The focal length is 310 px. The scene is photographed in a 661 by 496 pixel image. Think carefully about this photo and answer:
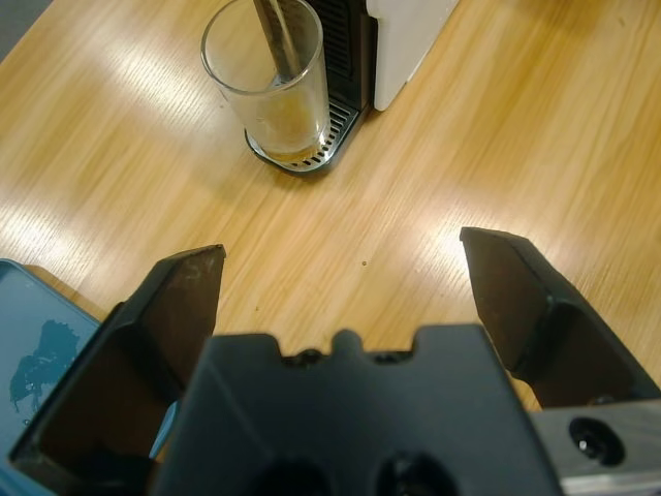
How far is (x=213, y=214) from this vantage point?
0.908 ft

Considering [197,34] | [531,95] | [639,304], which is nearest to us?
[639,304]

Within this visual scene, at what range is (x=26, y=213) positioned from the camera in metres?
0.289

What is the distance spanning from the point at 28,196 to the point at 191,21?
0.793ft

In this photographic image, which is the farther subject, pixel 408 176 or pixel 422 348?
pixel 408 176

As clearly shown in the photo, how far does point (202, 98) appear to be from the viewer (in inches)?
11.74

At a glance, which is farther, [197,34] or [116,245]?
[197,34]

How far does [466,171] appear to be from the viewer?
27.0 centimetres

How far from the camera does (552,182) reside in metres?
0.263

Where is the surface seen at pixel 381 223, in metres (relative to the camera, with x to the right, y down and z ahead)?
(0.038, -0.038, 0.266)

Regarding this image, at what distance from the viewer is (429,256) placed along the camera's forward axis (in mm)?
259

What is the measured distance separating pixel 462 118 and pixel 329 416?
11.99 inches

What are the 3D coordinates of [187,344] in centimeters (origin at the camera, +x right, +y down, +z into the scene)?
(-4.4, 2.3, 9.0)

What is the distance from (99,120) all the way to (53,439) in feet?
1.171

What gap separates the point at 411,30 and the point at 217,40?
5.52 inches

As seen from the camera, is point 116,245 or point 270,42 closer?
point 270,42

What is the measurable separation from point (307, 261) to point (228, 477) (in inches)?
8.95

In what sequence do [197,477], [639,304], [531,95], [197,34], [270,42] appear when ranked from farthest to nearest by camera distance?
[197,34]
[531,95]
[639,304]
[270,42]
[197,477]

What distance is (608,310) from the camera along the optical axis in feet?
0.793

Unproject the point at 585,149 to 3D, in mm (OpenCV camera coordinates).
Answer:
(218, -104, 266)

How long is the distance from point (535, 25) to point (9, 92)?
55.4 cm

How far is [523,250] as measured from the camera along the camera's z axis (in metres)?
0.088

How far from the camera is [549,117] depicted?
0.274 metres
